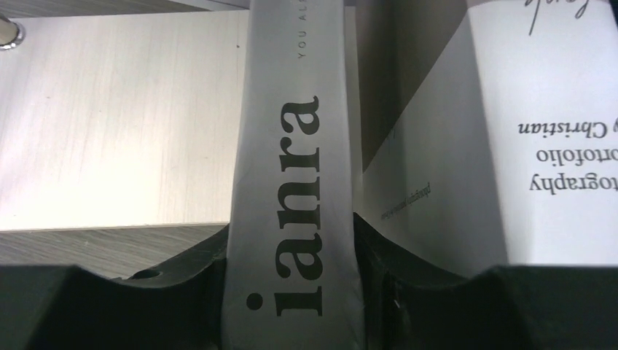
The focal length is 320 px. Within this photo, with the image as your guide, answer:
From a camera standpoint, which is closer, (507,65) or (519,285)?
(519,285)

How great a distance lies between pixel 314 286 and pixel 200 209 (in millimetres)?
177

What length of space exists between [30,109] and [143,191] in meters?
0.131

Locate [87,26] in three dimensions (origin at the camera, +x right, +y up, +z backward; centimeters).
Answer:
(-20.2, 14.2, -29.0)

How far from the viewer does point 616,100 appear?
0.075 meters

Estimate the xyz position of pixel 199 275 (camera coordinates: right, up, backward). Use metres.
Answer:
(-0.025, -0.022, -0.073)

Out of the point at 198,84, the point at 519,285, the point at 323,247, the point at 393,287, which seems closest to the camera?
the point at 519,285

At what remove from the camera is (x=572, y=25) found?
7.9 centimetres

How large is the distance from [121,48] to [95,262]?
20.2 centimetres

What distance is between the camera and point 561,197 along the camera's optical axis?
0.071 meters

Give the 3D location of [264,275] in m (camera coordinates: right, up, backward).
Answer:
(-0.012, -0.028, -0.091)

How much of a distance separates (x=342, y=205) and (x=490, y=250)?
0.042 metres

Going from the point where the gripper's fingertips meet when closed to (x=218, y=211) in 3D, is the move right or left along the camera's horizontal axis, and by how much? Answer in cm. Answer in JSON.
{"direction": "left", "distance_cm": 6.5}

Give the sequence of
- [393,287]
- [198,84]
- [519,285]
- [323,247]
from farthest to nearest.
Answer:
[198,84] → [323,247] → [393,287] → [519,285]

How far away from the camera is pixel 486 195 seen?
8.3cm

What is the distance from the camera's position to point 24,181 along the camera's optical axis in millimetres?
252

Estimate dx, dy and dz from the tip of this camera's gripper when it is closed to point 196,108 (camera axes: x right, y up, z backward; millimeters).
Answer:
(-90, 78, -119)

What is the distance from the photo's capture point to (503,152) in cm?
7.7

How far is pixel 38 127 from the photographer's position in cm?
26.5

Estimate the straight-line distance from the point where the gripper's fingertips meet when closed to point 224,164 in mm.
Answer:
127

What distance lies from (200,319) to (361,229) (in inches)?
2.52

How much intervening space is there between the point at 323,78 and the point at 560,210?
83 mm

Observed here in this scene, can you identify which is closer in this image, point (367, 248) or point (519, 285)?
point (519, 285)

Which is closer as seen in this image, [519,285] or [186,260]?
[519,285]

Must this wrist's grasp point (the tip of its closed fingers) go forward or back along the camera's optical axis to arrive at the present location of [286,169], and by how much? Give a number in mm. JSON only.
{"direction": "back", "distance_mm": 46}

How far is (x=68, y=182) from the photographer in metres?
0.252

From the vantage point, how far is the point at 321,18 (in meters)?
0.128
